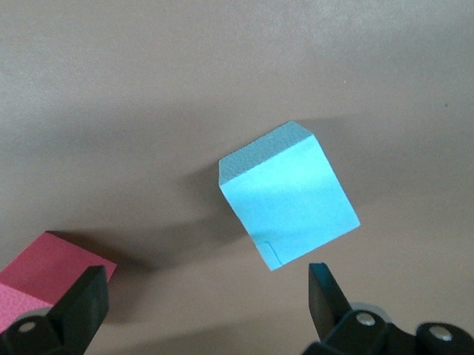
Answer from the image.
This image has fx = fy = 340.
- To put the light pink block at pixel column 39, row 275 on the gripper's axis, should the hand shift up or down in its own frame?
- Shift down.
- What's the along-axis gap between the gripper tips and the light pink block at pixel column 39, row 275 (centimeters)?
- That'd be 5 centimeters.
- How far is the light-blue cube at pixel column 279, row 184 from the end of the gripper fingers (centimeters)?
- About 6 centimeters straight-line.
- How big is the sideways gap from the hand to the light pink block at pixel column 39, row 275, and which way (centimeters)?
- Approximately 11 centimeters to the left.
